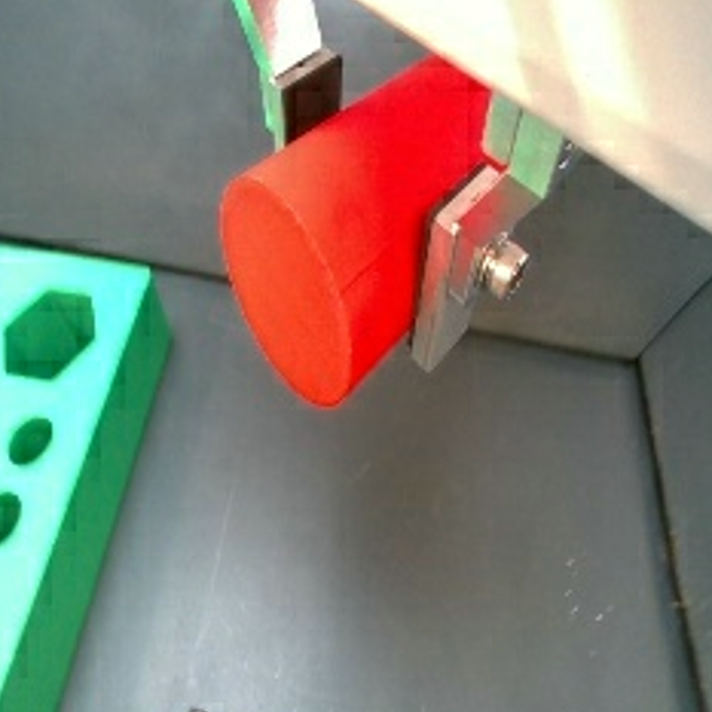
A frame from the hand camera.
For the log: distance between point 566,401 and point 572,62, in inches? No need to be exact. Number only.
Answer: 11
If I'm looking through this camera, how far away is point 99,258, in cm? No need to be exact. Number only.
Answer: 35
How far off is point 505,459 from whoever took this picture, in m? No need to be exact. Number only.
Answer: 0.30
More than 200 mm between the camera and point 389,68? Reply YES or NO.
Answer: YES
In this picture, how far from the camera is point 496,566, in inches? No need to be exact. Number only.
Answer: 11
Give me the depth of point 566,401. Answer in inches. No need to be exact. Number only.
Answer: 13
